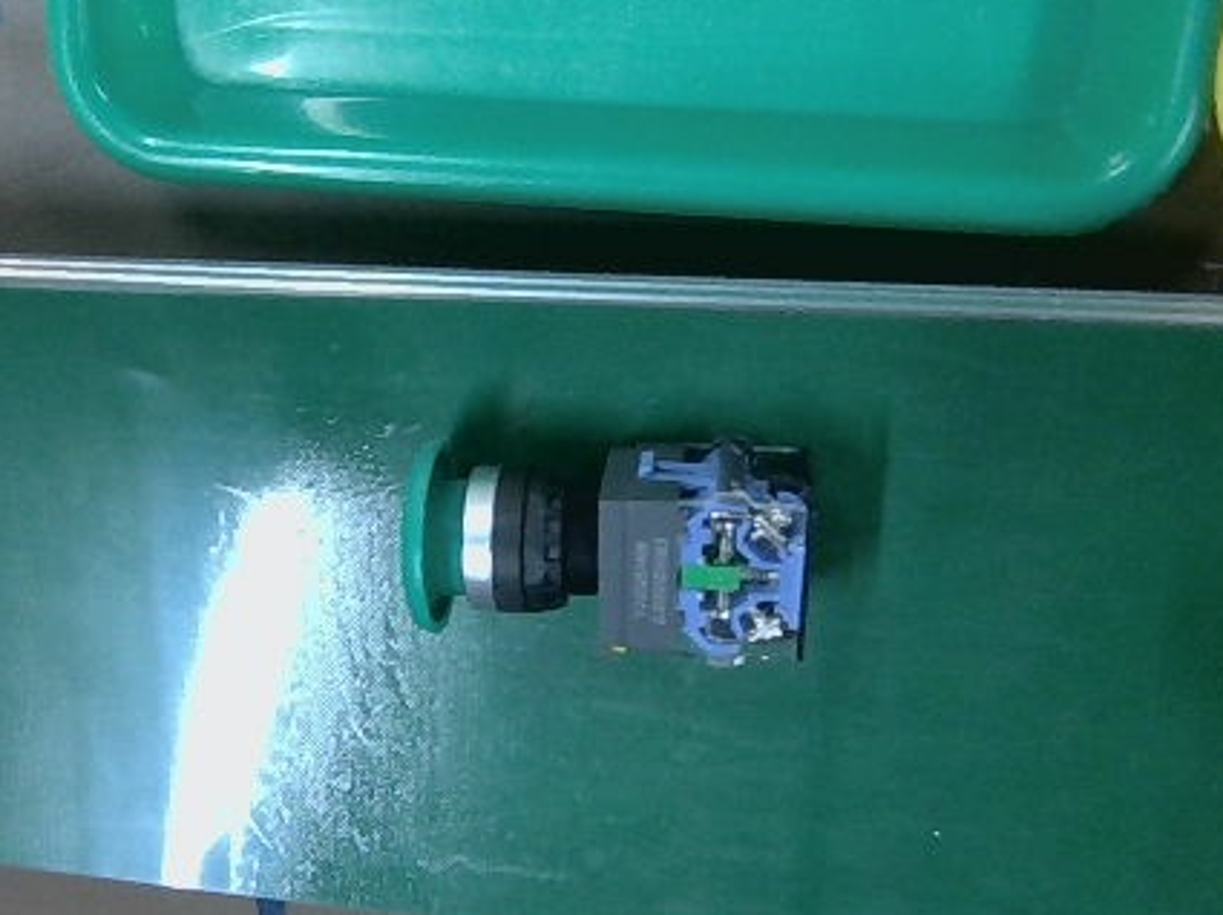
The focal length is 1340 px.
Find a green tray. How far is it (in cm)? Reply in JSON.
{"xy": [804, 30], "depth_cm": 29.5}
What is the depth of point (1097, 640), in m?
0.26
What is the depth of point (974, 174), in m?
0.28
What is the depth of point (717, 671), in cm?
28.0
